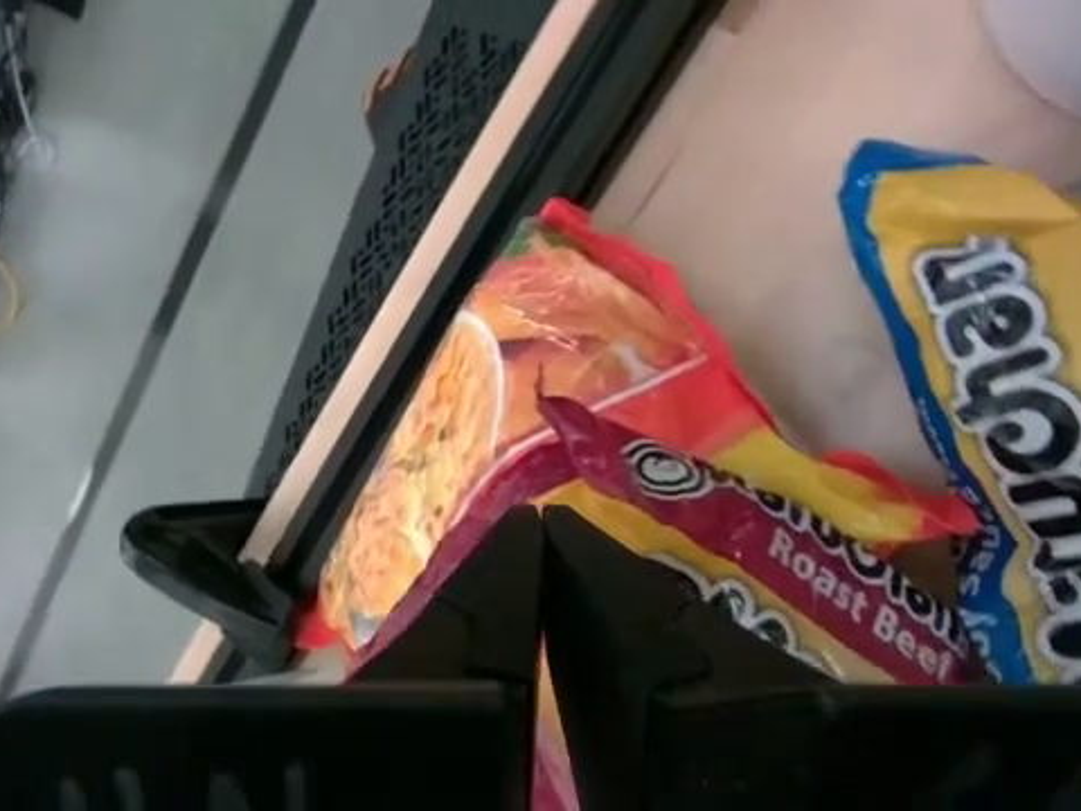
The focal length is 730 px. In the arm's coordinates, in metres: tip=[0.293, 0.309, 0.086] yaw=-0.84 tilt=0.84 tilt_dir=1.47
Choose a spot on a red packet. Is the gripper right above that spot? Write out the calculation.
Red packet: at (642, 471)
Going straight down, the gripper lands at: (696, 551)
Gap right in the picture ≈ 0.001 m
Gap up in the picture ≈ 0.014 m
Picture right, in the arm's axes = (cos(yaw), sin(yaw)) = (cos(-0.84), sin(-0.84)) = (0.667, -0.745)
Picture up, in the arm's axes = (-sin(yaw), cos(yaw)) = (0.745, 0.667)
Move = gap right · picture right + gap up · picture up = 0.001 · (0.667, -0.745) + 0.014 · (0.745, 0.667) = (0.011, 0.009) m
Target = tip + move = (0.293, 0.309) + (0.011, 0.009) = (0.304, 0.318) m
Distance to move = √(0.011² + 0.009²) = 0.014 m
Lined up (within 0.02 m)? 0.014 < 0.02, so yes
